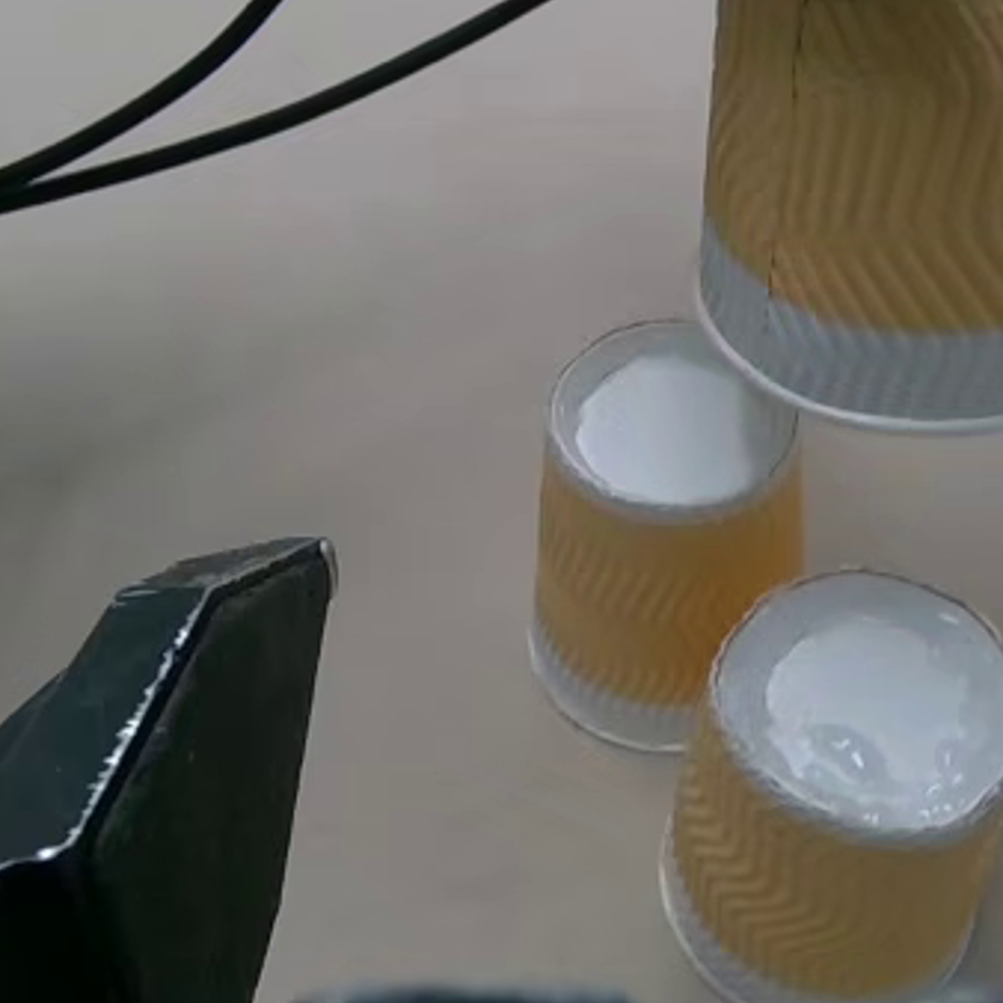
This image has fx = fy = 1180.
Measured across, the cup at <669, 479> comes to 55 millimeters.
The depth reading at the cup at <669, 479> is 231 millimeters.
